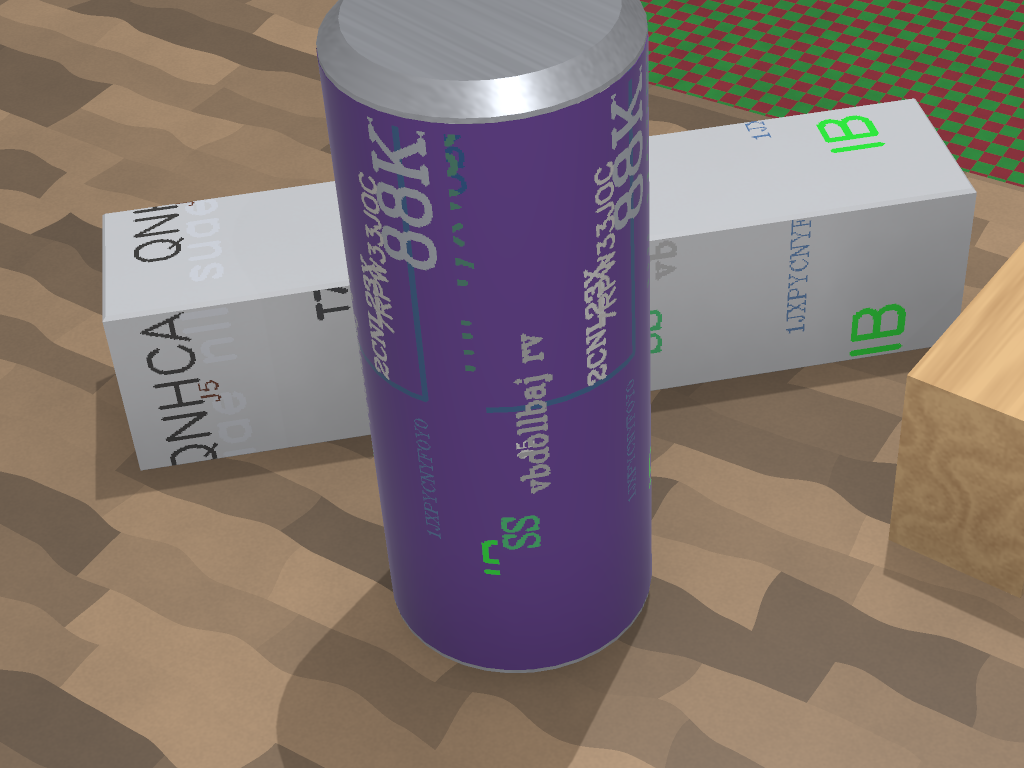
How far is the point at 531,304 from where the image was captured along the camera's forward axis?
0.967ft

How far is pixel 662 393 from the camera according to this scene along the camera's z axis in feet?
1.375

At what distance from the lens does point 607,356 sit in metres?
0.310

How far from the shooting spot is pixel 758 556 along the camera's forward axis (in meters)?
0.378

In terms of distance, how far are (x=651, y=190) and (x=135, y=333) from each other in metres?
0.117

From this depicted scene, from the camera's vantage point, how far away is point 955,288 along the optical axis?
0.415 metres

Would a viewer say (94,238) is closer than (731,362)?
No

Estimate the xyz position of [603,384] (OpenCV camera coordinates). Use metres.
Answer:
(0.016, 0.000, 0.313)

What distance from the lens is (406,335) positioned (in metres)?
0.304

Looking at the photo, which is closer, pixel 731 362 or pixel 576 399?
pixel 576 399

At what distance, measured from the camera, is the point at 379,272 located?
299 mm

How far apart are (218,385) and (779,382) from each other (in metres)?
0.128

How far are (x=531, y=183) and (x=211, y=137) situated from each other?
252 millimetres

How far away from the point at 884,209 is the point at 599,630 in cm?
11.6

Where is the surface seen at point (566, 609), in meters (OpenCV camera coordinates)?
(0.010, 0.043, 0.343)

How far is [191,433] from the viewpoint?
15.88 inches
